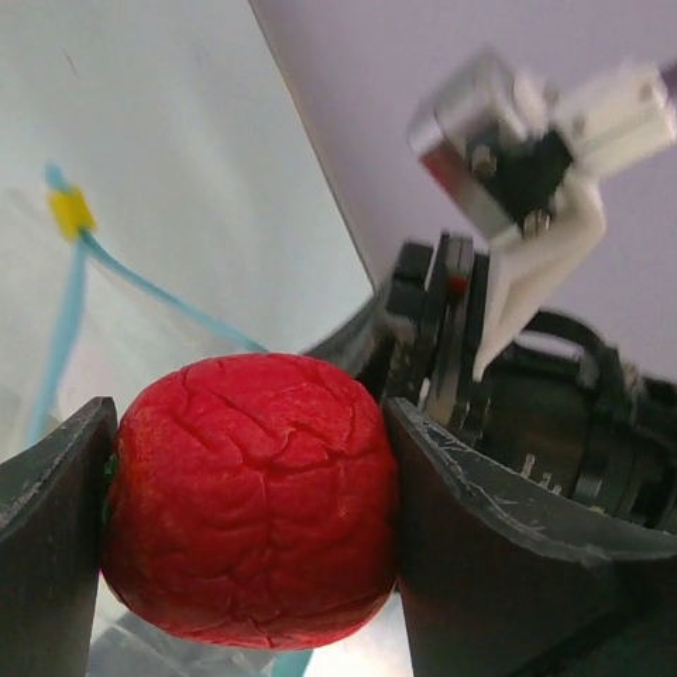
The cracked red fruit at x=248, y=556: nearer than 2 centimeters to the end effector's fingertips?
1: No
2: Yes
1
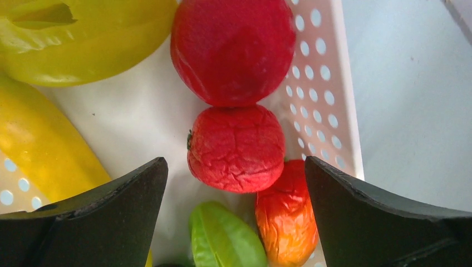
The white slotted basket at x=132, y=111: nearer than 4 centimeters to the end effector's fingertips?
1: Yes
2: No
2
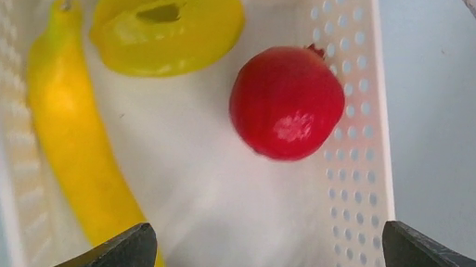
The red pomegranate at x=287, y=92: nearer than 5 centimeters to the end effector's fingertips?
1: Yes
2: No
2
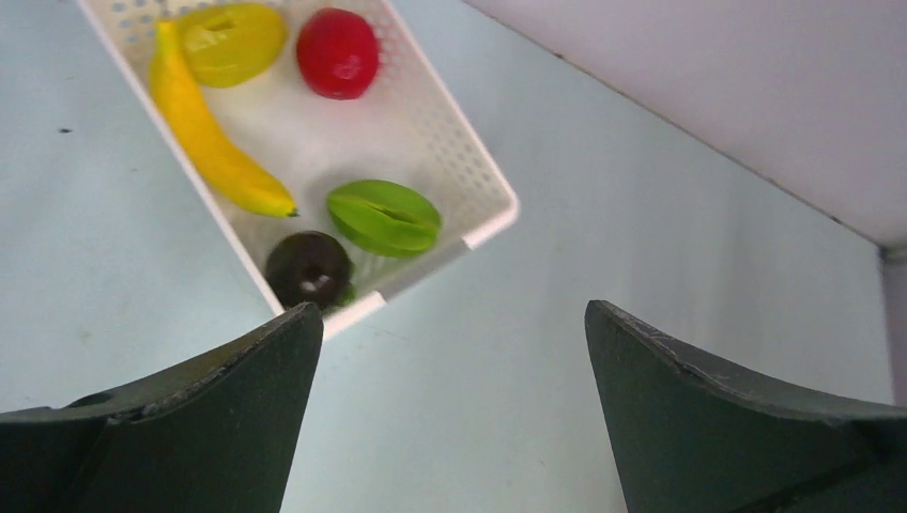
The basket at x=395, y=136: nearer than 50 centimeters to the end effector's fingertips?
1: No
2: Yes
2
